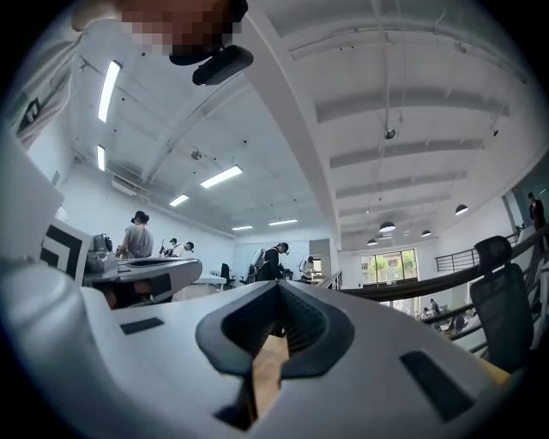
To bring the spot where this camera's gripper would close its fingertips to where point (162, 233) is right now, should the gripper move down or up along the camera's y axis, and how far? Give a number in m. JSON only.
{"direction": "down", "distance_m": 0.624}

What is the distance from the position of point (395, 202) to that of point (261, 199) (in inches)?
231.62

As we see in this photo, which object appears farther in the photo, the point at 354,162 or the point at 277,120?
the point at 354,162

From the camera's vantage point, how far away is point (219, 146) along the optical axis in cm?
285.4

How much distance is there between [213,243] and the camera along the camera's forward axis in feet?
20.675

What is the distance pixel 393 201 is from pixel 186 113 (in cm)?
732.1

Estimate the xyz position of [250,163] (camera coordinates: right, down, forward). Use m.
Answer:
(-0.754, -1.538, 3.466)

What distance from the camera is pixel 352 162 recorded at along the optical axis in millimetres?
3103

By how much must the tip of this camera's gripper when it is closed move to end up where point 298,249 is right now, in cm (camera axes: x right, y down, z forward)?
(101.7, 143.5, 588.6)

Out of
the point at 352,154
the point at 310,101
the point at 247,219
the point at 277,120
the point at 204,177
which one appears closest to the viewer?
the point at 277,120

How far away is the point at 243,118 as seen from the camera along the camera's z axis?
87.71 inches

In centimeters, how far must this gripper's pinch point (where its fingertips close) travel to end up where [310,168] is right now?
143.1

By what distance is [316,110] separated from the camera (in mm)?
2013

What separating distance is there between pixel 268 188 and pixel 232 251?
4.432 metres

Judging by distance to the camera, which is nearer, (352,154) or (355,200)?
(352,154)

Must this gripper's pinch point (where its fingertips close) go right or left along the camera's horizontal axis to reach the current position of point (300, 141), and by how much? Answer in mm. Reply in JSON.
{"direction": "right", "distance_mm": 209}

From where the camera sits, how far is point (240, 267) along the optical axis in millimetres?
6346

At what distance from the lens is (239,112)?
6.879 ft

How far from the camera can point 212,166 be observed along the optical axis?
3.530 metres

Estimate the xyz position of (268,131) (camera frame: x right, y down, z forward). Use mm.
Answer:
(-210, -1894, 2541)

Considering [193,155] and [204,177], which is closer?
[193,155]

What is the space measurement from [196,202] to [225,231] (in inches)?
81.53

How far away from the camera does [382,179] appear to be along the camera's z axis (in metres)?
3.633

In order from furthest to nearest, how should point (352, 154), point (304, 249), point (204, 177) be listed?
point (304, 249), point (204, 177), point (352, 154)

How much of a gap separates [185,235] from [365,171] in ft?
24.903

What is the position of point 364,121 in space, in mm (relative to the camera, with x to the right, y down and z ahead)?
(1874, -2072, 2085)

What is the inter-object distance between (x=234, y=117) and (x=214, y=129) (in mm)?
581
